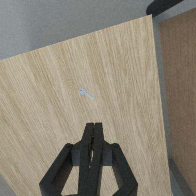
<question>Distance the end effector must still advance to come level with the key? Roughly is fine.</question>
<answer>9 inches</answer>
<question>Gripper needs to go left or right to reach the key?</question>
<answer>Left</answer>
